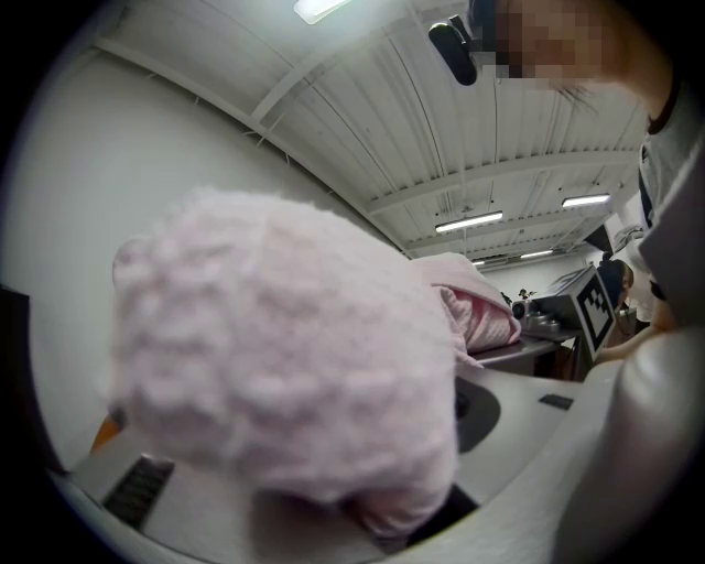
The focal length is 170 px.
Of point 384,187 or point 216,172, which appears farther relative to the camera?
point 384,187

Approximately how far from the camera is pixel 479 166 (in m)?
1.69

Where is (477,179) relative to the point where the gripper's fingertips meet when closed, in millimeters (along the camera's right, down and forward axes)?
(1570, -1394, 1585)

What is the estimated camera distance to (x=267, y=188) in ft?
4.56

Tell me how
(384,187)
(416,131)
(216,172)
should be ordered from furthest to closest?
(384,187)
(416,131)
(216,172)

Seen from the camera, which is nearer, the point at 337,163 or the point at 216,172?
the point at 216,172

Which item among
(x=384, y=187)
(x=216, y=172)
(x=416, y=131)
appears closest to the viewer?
(x=216, y=172)

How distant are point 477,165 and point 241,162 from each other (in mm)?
2809

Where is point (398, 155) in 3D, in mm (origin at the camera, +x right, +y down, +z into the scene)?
(507, -1548, 1738)

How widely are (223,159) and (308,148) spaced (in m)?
0.94

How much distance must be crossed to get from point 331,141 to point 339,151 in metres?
0.17

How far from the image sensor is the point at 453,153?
160.8 centimetres

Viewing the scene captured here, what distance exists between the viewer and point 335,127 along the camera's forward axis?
1368 mm

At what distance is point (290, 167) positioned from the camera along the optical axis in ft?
5.41

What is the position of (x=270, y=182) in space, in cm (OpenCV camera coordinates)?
(-87.5, -99.8, 142.3)

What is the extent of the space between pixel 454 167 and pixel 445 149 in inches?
14.29

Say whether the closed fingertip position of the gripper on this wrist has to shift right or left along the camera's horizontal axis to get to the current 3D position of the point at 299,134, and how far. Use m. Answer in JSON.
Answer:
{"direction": "left", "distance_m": 0.634}

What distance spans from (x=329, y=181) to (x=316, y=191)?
0.754ft

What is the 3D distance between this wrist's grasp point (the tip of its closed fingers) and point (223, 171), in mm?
1761

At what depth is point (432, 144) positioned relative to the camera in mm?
1533

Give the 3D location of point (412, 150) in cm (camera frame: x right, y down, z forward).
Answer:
(66.6, -157.6, 164.4)

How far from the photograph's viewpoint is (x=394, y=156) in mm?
1757

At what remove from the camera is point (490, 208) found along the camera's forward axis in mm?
2547

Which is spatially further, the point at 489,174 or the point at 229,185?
the point at 489,174

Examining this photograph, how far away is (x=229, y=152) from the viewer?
105.1 centimetres

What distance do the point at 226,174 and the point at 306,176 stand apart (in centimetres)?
102.2
